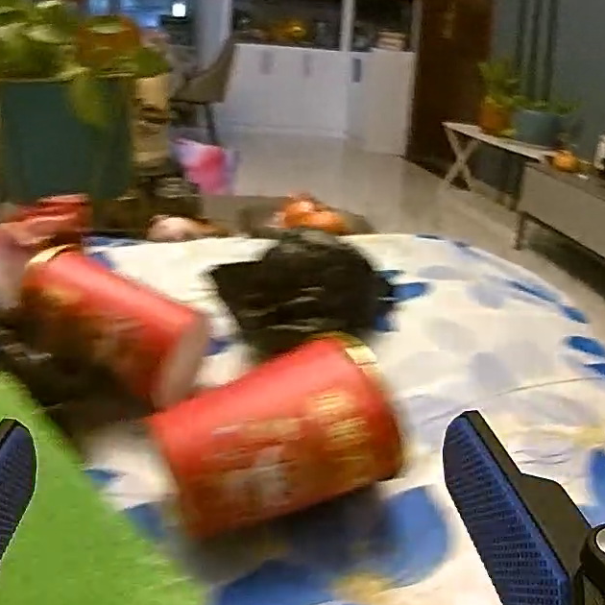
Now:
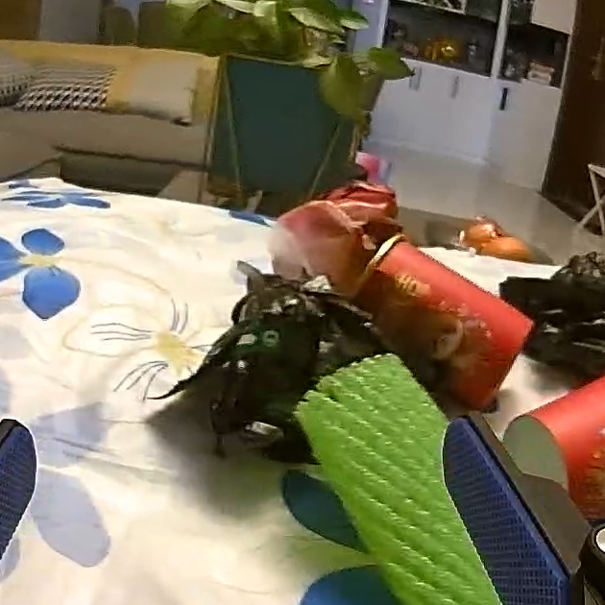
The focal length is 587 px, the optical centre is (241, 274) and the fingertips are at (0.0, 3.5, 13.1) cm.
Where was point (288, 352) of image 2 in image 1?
out of view
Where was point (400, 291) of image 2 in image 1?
[49, 303]
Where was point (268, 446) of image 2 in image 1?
out of view
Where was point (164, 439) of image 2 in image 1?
out of view
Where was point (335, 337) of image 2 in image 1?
out of view
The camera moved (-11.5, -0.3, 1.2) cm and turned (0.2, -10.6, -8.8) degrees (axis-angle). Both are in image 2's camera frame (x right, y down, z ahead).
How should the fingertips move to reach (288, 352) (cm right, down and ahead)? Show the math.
In image 1: out of view, so can't triangulate
Depth by eye ≈ 21.5 cm
Right of the camera = (x − centre x) × depth ÷ focal length = (288 − 241) × 21.5 ÷ 587 = 1.7 cm
Down from the camera = (y − centre y) × depth ÷ focal length = (352 − 274) × 21.5 ÷ 587 = 2.9 cm
From the fingertips = (right, down, depth) − fingertips = (1.7, 2.9, 21.5) − (0.0, 3.5, 13.1) = (1.7, -0.6, 8.4) cm
If I closed now, would that point be between the fingertips? no
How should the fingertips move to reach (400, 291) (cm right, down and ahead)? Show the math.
In image 1: (49, 303)
Lens distortion: small
Without the rotation = (49, 303) rotated by (-0.2, 10.6, 8.8) degrees = (161, 283)
Parallax in x = 161 − 400 = -239 px
Pixels from centre = 161 − 241 = -80 px
Depth = (focal length × move right − pixels from centre × move ahead) ÷ parallax = (587 × (-11.5) − (-80) × 1.2) ÷ (-239) = (-6750.5 − (-96)) ÷ (-239) = -6654.5 ÷ (-239) = 27.8 cm
Right of the camera ≈ 7.7 cm
Down from the camera ≈ 0.8 cm
From the fingertips = (right, down, depth) − fingertips = (7.7, 0.8, 27.8) − (0.0, 3.5, 13.1) = (7.7, -2.7, 14.7) cm
If I closed now, would that point be between the fingertips? no
